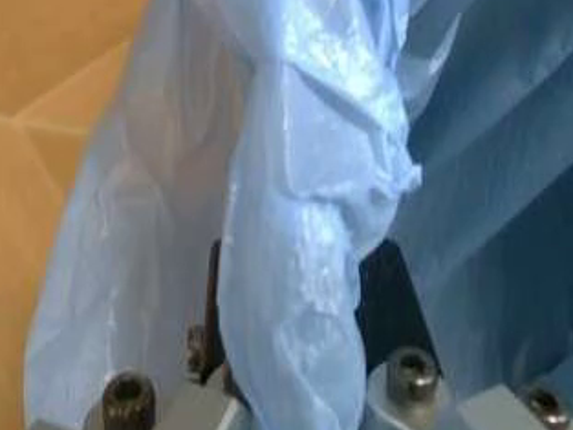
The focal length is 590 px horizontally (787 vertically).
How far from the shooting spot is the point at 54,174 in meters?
0.494

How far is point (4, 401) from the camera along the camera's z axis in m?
0.416

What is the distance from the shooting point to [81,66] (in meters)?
0.544

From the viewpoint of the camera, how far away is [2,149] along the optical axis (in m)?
0.494

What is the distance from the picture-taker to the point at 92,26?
0.567 metres

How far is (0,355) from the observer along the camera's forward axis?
427mm

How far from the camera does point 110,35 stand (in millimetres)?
565
